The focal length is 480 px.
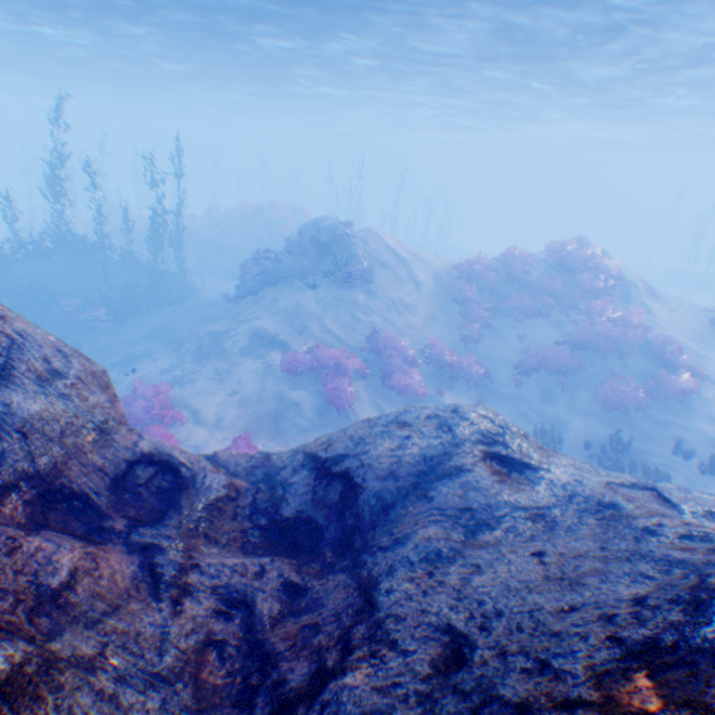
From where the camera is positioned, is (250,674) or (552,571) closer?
(250,674)

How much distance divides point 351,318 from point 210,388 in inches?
219

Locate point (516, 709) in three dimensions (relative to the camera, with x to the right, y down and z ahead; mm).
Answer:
(833, 1848, 2585)

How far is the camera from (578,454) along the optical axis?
14.2 metres

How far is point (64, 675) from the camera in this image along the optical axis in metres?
2.86

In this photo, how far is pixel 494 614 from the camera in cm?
351

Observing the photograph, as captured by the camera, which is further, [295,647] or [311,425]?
[311,425]

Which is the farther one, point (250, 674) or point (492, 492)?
point (492, 492)

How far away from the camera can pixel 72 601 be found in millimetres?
3433

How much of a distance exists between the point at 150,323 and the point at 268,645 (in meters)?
18.5

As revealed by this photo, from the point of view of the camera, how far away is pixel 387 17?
18.9m

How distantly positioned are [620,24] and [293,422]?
1936 centimetres

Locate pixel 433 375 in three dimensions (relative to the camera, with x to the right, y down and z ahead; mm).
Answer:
(2536, 579, 16088)

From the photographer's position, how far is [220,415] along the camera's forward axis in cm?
1317

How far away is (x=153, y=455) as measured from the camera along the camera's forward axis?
4.94 metres

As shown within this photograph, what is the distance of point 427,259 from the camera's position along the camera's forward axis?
20.0 m

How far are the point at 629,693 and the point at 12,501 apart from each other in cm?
440

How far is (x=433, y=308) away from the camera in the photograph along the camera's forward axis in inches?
726

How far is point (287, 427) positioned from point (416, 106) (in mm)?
35792

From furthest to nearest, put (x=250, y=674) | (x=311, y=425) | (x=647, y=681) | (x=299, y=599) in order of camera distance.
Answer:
(x=311, y=425) → (x=299, y=599) → (x=250, y=674) → (x=647, y=681)

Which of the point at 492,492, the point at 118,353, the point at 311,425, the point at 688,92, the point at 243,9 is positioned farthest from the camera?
the point at 688,92

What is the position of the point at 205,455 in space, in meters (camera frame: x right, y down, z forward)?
(-1.95, 1.25, 6.14)

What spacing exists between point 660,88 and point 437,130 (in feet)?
98.7
